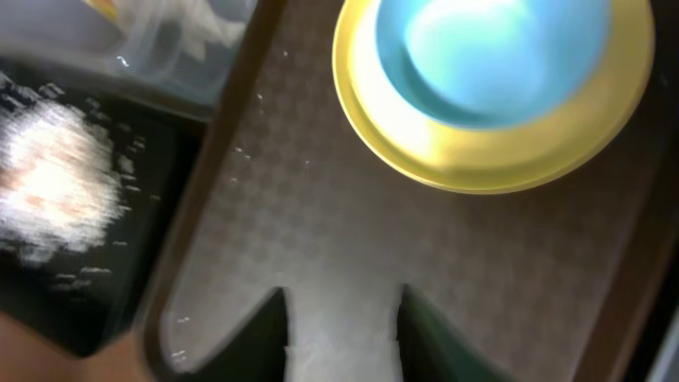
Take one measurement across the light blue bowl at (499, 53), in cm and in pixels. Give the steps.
True size ≈ 12.9 cm
Edge pixels: (381, 64), (596, 64)
Size in pixels = 596 − 381 = 215 px
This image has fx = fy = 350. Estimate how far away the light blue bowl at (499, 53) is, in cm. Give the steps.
Depth = focal length × true size ÷ size in pixels = 350 × 12.9 ÷ 215 = 21.0 cm
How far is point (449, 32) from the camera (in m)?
0.23
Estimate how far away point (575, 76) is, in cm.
20.7
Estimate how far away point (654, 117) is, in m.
0.21
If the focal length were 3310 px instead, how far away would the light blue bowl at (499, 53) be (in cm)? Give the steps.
Depth = focal length × true size ÷ size in pixels = 3310 × 12.9 ÷ 215 = 198.6 cm
